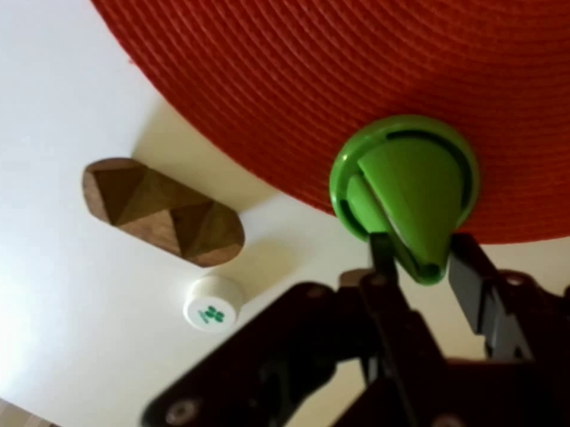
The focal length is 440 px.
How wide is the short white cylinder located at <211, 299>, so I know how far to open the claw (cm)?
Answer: 3.1 cm
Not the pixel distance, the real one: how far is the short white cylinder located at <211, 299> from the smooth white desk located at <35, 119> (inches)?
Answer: 4.6 in
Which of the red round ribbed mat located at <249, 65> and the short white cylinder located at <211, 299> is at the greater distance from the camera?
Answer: The short white cylinder
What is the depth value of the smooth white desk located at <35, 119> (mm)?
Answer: 195 mm
